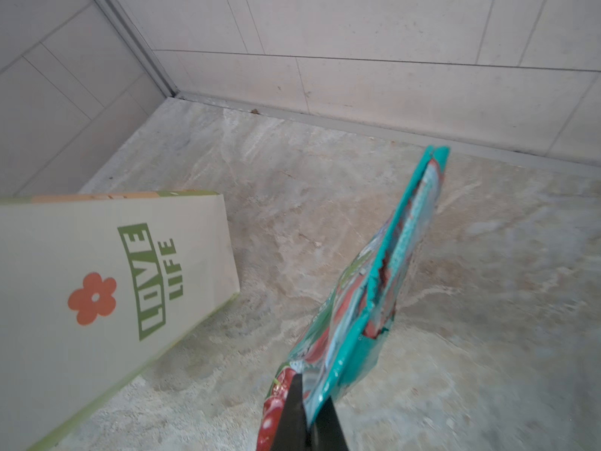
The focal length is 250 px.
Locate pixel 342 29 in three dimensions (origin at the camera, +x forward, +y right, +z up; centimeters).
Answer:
(28.8, 4.6, 19.9)

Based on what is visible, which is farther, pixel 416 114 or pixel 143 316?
pixel 416 114

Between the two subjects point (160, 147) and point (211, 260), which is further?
point (160, 147)

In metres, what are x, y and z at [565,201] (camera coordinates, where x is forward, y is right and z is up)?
(0.240, 0.258, 0.021)

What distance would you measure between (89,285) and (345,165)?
0.953 ft

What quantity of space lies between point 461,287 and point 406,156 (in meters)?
0.168

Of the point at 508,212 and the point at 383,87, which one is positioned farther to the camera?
the point at 383,87

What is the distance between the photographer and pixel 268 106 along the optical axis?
0.458 metres

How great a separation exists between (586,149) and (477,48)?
15.3 cm

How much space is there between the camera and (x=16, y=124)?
48.7cm

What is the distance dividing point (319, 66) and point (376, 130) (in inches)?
4.25

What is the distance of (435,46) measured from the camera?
256 millimetres

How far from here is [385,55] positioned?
28.6 centimetres

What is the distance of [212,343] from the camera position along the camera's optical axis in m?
0.278

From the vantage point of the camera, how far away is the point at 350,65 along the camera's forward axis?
12.38 inches

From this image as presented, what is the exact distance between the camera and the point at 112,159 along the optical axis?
556 millimetres

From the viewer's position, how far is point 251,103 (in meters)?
0.482

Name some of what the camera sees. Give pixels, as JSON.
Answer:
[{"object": "teal packet", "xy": [369, 292]}]
